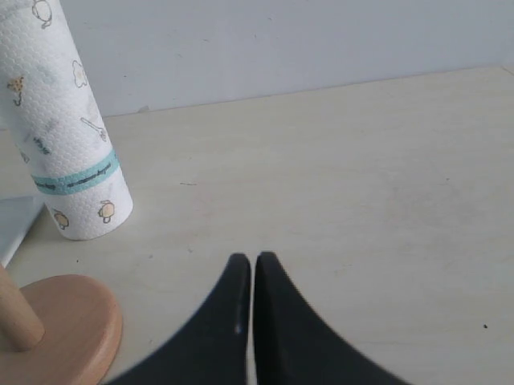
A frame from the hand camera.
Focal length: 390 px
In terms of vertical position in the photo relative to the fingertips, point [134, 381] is further down.
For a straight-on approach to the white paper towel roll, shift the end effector 18.0 centimeters left and 0.3 centimeters up.
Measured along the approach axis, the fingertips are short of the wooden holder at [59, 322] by 15.1 centimeters.
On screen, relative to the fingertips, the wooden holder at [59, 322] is lower.
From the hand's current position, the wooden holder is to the left.
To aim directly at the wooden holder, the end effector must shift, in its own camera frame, down.
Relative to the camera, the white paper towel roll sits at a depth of 35.5 centimeters.
